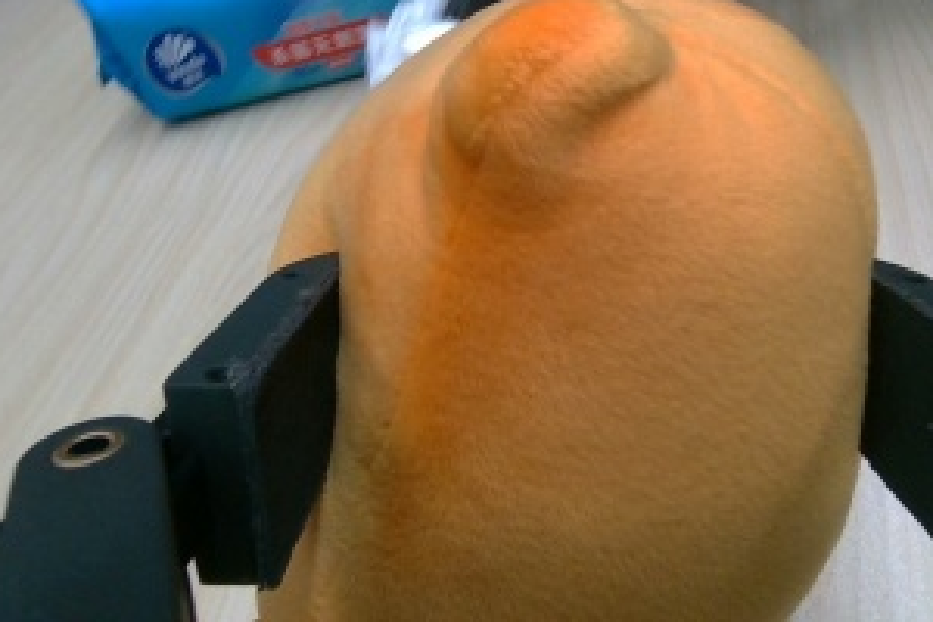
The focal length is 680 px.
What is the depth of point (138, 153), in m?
0.311
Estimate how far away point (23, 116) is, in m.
0.359
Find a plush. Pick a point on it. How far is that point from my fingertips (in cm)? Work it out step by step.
Where the fingertips would meet: at (589, 293), depth ≈ 11.4 cm
Plush: at (583, 197), depth ≈ 7.1 cm
Forward = object depth − fingertip depth = 7.1 − 11.4 = -4.3 cm
Right of the fingertips ≈ -0.4 cm
Down from the fingertips ≈ -1.3 cm
Total distance = √(forward² + right² + down²) = √((-4.3)² + (-0.4)² + (-1.3)²) = 4.5 cm
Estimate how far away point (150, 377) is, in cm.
22.2
